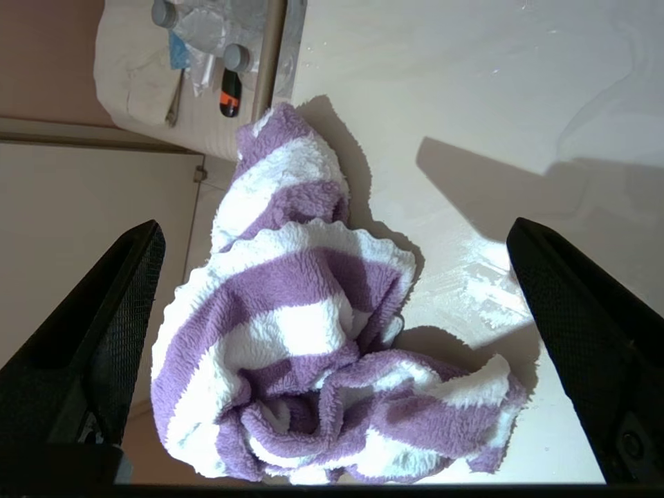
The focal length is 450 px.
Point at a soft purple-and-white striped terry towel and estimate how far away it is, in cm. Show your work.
Position in the image: (290, 396)
Opposite edges: (176, 457), (414, 261)
Span in pixels = √((414 - 176)² + (457 - 261)²) = 308 px
True span ≈ 15.6 cm
Distance = focal length · true span / span in pixels = 450 · 15.6 / 308 = 22.8 cm
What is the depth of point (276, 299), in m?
0.23
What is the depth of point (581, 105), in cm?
18.1
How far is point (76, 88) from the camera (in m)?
1.10
